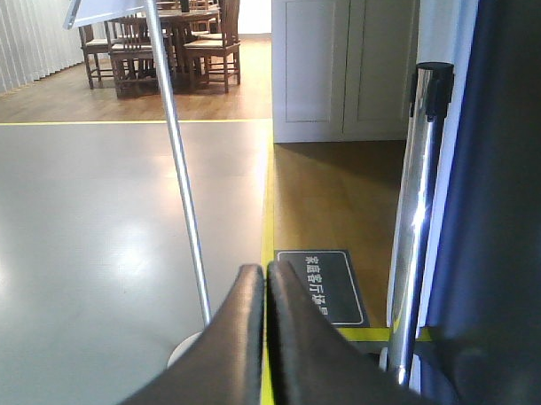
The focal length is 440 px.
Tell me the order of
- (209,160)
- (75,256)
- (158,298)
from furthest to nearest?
(209,160) > (75,256) > (158,298)

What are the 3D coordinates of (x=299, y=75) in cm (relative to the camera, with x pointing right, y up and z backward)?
(19.0, 83.9, -286.6)

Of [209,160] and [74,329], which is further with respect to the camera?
[209,160]

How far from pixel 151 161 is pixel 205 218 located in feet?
3.010

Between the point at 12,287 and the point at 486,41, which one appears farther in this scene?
the point at 12,287

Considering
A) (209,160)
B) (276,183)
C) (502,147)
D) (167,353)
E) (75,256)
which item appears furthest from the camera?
(209,160)

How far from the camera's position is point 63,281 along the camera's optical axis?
1.712m

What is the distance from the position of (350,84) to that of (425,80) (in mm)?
2173

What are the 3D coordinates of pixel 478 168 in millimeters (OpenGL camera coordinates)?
(444, 73, -949)

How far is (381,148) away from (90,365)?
2213 mm

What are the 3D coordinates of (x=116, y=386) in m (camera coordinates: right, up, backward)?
(-0.431, -0.516, -1.261)

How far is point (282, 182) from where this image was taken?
2.488 metres

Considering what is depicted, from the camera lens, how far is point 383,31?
273.7 cm

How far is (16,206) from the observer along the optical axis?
2.311 meters

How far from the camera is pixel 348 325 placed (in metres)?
1.448

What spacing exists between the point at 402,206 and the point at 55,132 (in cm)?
328.8

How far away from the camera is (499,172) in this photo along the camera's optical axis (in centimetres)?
87.7

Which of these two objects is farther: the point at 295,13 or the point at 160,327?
the point at 295,13

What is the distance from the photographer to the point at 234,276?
66.93 inches

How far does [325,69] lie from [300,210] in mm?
1157

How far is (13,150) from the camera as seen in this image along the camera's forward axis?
312.4 cm

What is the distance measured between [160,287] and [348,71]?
1913 millimetres

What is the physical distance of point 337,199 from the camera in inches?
89.13
